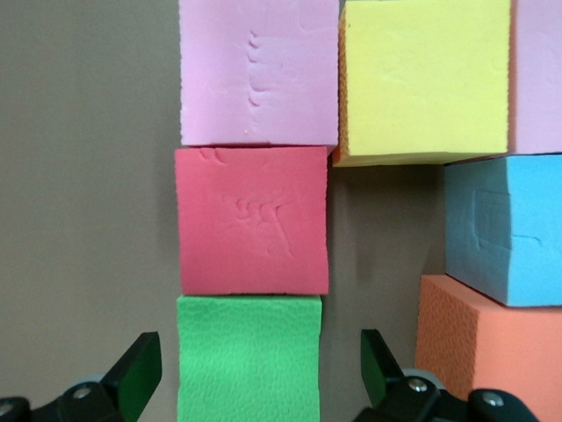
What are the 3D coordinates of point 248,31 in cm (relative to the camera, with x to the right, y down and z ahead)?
(-1.4, -7.0, 13.2)

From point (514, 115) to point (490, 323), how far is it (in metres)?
0.08

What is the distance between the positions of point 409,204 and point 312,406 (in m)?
0.12

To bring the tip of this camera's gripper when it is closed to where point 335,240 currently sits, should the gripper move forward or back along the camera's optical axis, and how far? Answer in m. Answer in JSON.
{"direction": "forward", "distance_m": 0.031}

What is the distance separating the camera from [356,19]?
129 mm

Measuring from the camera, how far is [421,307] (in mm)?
191

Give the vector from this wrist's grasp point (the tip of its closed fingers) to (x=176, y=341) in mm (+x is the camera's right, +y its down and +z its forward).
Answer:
(-53, 18, 39)

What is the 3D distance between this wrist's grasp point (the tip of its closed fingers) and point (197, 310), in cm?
4.0

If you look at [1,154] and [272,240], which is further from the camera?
[1,154]

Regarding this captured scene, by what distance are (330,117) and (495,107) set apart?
0.06 meters

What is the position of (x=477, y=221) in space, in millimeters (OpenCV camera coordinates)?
(91, 4, 157)

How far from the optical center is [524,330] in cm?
13.2

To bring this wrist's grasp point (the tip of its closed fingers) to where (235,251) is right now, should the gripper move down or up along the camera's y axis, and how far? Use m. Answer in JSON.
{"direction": "up", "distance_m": 0.044}

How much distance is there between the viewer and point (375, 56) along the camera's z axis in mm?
130

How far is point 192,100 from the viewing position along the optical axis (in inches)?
5.28

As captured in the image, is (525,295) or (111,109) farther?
(111,109)

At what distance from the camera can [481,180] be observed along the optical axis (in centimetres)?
15.2

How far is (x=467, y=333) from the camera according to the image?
0.462ft

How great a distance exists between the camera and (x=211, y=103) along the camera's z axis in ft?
0.44

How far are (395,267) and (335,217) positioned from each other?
0.149ft

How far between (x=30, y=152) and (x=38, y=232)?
0.05 m

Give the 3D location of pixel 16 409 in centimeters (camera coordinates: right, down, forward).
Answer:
(-7.5, 5.5, 9.5)

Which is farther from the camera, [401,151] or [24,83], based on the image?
[24,83]

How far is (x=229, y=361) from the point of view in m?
0.14

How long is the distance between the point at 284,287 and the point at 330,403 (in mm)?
110
